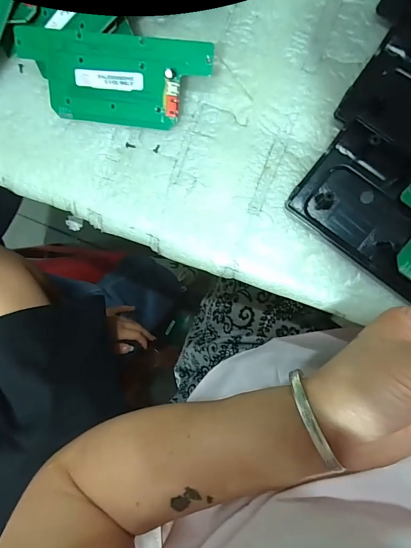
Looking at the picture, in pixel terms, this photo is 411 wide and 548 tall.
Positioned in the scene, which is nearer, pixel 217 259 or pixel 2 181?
pixel 217 259

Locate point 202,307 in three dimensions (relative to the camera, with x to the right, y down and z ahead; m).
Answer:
(-0.004, 0.044, 0.446)

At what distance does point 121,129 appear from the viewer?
0.250 meters

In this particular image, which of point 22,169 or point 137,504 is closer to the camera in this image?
point 137,504

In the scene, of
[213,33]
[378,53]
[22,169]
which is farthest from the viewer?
[22,169]

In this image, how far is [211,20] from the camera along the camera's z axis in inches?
9.33

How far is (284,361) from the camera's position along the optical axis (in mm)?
309

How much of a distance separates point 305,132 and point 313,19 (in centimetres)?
7.5

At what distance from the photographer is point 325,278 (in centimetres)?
23.2

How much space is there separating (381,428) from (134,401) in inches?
28.24

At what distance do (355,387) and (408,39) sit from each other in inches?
8.43

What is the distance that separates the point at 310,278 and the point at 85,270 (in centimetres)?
66.0

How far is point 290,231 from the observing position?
233mm

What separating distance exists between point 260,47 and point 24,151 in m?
0.190

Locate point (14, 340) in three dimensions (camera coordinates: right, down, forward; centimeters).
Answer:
(-19.8, 6.9, 35.1)

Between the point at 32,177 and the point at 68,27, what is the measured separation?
0.107 m

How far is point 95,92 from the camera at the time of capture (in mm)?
239

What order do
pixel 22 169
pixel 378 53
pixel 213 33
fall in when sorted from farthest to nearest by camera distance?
1. pixel 22 169
2. pixel 213 33
3. pixel 378 53

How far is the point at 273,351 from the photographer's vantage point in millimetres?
330

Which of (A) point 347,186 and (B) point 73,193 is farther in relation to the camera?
(B) point 73,193

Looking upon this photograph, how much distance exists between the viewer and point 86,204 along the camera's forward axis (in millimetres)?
257

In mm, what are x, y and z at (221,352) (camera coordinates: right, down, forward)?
(18, 85, 366)

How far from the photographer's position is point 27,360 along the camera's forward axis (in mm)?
347
